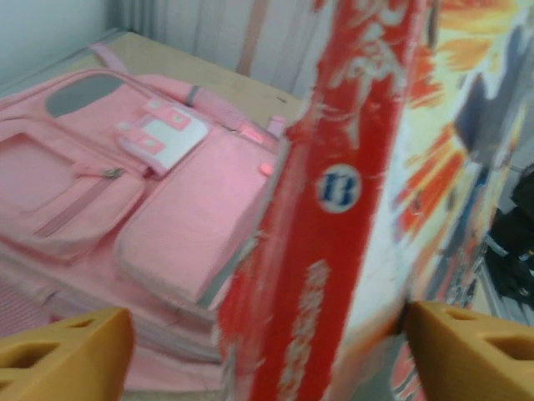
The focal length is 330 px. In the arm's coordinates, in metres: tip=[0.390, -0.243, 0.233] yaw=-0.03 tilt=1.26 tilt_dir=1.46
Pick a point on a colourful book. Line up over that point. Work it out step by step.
Colourful book: pixel (375, 209)
Where the gripper would land: (270, 322)
Error right in the image ≈ 0.010 m
Error up in the image ≈ 0.004 m
Image right, in the arm's axes = (cos(yaw), sin(yaw)) = (cos(-0.03), sin(-0.03)) = (1.000, -0.030)
Image up, in the arm's axes = (-sin(yaw), cos(yaw)) = (0.030, 1.000)
Move = error right × image right + error up × image up = 0.010 × (1.000, -0.030) + 0.004 × (0.030, 1.000) = (0.010, 0.004) m
Target = tip + move = (0.390, -0.243) + (0.010, 0.004) = (0.400, -0.239) m
Length of the move = √(0.010² + 0.004²) = 0.011 m
Already lined up (within 0.02 m)? 0.011 < 0.02, so yes
